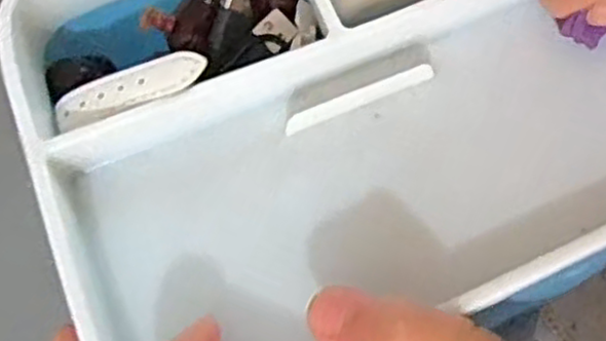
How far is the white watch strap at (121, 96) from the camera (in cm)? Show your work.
Edge pixels: (55, 114), (207, 62)
Real span ≈ 5.1 cm
Apparent span = sqrt((207 - 55)^2 + (114 - 62)^2) = 161 px
Focal length ≈ 750 px
Depth = focal length * real span / apparent span = 750 * 5.1 / 161 = 23.8 cm
